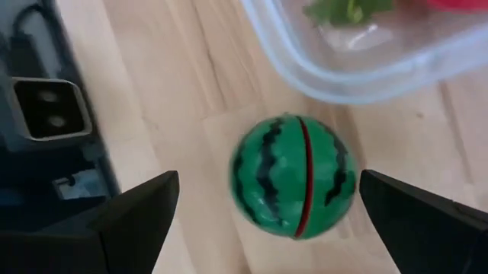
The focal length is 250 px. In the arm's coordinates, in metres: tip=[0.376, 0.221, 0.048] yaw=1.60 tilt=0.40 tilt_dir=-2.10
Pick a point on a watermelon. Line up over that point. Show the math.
Watermelon: pixel (293, 174)
Going straight down, the gripper lands at: (268, 180)
Gap right in the picture: about 0.012 m
Gap up in the picture: about 0.005 m
Picture right, in the arm's axes = (cos(yaw), sin(yaw)) = (cos(1.60), sin(1.60)) = (-0.029, 1.000)
Picture up, in the arm's axes = (-sin(yaw), cos(yaw)) = (-1.000, -0.029)
Move = gap right * picture right + gap up * picture up = 0.012 * (-0.029, 1.000) + 0.005 * (-1.000, -0.029) = (-0.005, 0.012) m
New position = tip + move = (0.376, 0.221) + (-0.005, 0.012) = (0.371, 0.233) m
Length of the move = sqrt((-0.005)^2 + 0.012^2) = 0.013 m
Lined up before the move (within 0.02 m)? 0.013 < 0.02, so yes
